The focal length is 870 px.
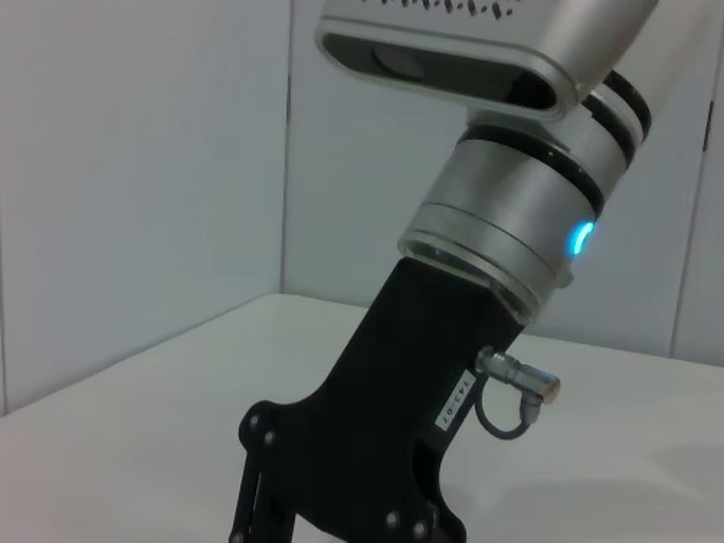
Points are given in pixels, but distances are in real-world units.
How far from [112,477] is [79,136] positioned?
0.242 meters

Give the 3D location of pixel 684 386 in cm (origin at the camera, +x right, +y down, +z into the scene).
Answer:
(27.0, 9.7, 74.4)

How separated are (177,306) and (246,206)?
13.6 cm

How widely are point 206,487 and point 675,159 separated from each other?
0.504m

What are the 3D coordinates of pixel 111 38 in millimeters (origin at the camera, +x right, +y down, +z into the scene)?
(-177, -164, 625)

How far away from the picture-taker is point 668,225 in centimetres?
79.2

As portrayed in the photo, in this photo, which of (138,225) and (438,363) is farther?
(138,225)

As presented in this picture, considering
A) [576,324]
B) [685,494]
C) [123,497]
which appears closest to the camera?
[123,497]

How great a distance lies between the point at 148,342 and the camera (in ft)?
2.388

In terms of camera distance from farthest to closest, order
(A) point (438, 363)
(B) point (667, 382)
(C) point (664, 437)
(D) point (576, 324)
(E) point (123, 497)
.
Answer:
(D) point (576, 324) > (B) point (667, 382) > (C) point (664, 437) > (E) point (123, 497) > (A) point (438, 363)

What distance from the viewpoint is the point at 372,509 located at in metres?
0.269

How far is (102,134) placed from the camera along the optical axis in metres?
0.631

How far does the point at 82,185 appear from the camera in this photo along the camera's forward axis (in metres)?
0.620

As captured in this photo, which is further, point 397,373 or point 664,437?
point 664,437

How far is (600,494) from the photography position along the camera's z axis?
0.537 m

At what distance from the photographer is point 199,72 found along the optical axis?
2.405 ft

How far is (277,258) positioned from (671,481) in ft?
1.592

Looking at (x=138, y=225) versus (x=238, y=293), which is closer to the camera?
(x=138, y=225)

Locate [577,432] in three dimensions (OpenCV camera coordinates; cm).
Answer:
(15.4, 11.5, 62.8)

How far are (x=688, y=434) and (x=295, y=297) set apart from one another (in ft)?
1.395

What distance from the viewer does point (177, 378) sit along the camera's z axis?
0.670 metres

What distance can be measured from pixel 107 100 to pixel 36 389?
211 millimetres

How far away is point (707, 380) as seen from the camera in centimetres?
76.1
